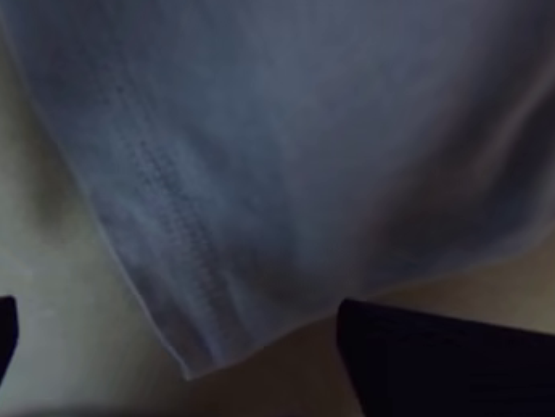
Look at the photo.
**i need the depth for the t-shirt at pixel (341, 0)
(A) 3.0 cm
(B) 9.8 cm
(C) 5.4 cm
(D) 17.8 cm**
B

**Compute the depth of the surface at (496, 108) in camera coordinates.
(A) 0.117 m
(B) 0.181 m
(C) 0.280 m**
A

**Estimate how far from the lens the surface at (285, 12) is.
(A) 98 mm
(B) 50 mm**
A

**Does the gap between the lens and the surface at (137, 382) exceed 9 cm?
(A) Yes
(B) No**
A

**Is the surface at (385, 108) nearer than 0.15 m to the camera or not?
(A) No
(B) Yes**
B

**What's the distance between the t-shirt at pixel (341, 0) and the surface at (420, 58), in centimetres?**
2.1 cm

